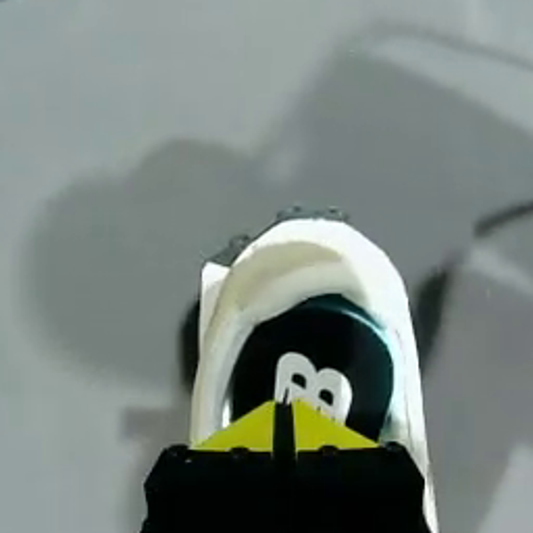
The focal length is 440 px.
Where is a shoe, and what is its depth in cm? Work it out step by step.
Location: (305, 317)
Edges: (198, 361), (419, 376)
Apparent size = sqrt((419 - 198)**2 + (376 - 361)**2) = 222 px
Real size ~ 7.6 cm
Distance = focal length * real size / apparent size = 440 * 7.6 / 222 = 15.1 cm
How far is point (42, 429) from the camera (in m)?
0.208
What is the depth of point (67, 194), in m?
0.225
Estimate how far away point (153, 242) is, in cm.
22.8
